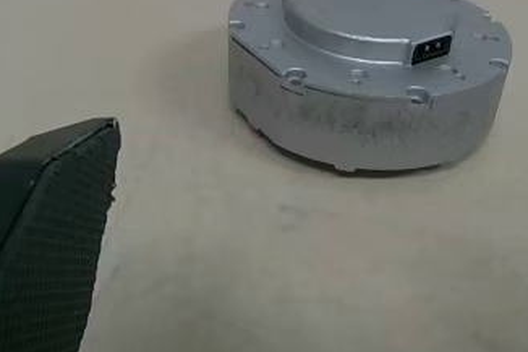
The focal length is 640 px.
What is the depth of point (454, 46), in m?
0.19
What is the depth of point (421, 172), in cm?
19.0
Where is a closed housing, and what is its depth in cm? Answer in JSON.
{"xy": [366, 67], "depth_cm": 17.8}
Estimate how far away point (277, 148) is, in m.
0.20
